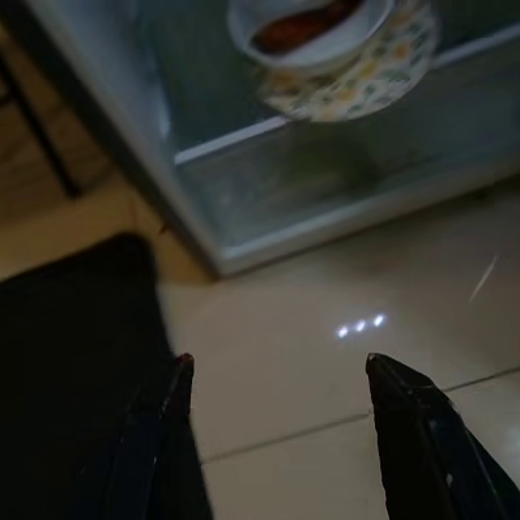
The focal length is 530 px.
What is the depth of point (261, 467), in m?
0.57
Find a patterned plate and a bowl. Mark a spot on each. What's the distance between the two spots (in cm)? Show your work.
Patterned plate: at (395, 60), depth ~ 37.2 cm
Bowl: at (331, 51), depth ~ 37.4 cm
Difference in the image plane ~ 4.6 cm
Depth difference = 37.4 - 37.2 = 0.2 cm
Total distance = sqrt(difference in the image plane**2 + depth difference**2) = sqrt(4.6**2 + 0.2**2) = 4.6 cm
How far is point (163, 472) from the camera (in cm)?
7.8
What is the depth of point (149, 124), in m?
0.34
